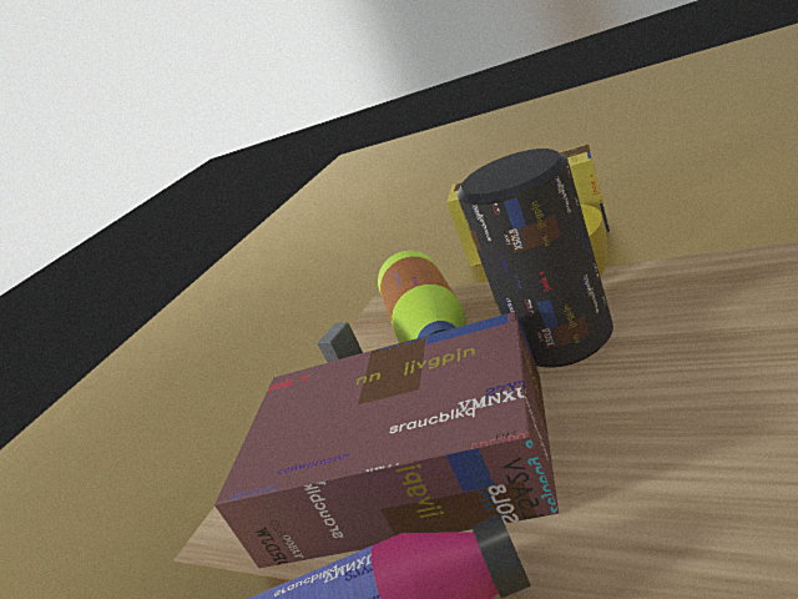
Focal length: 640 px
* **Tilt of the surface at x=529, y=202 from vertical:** 0 degrees
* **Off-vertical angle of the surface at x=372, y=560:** 84 degrees
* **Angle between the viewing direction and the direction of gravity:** 65 degrees
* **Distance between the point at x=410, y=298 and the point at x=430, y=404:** 5 in
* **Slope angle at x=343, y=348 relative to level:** 90 degrees
